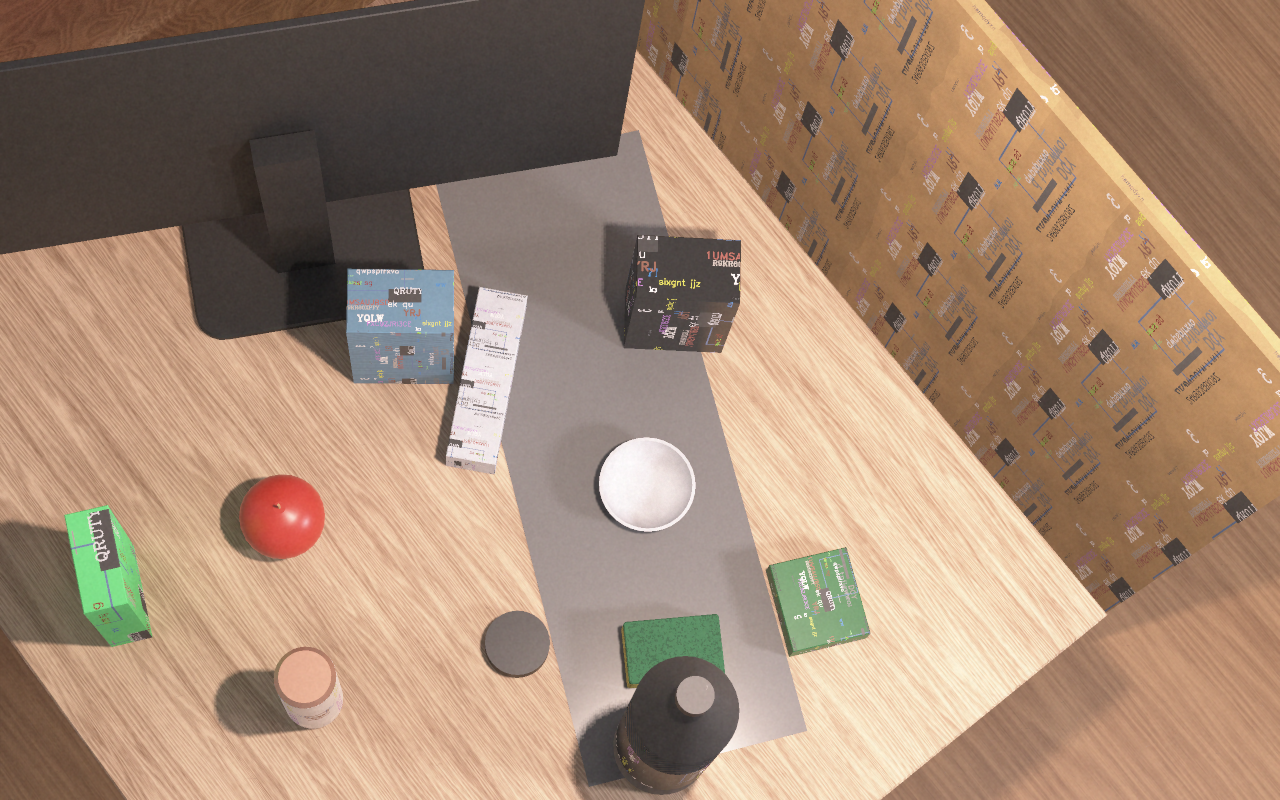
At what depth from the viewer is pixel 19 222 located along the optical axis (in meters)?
1.988

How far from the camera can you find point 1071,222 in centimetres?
205.6

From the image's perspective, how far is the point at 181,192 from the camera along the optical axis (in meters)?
1.997

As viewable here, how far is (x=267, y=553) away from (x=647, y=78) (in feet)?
1.999

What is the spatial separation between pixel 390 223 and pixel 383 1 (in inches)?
9.41

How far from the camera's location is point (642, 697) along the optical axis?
6.051ft

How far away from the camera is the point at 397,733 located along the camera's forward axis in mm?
2065

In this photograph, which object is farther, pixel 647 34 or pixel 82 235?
pixel 647 34

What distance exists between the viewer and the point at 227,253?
2168 millimetres

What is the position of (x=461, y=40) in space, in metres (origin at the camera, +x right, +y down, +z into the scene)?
(-0.142, -0.287, 1.813)

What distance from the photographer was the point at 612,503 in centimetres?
212.5

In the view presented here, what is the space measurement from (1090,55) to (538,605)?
1.411 m

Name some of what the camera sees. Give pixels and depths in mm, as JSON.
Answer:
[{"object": "sponge", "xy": [669, 642], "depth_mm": 2077}]

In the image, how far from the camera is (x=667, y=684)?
1822 mm

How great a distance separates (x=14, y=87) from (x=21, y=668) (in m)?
1.227

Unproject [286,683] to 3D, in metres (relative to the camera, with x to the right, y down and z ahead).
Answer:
(-0.301, 0.241, 1.936)

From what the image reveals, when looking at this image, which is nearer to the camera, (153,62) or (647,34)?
(153,62)

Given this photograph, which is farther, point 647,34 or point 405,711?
point 647,34
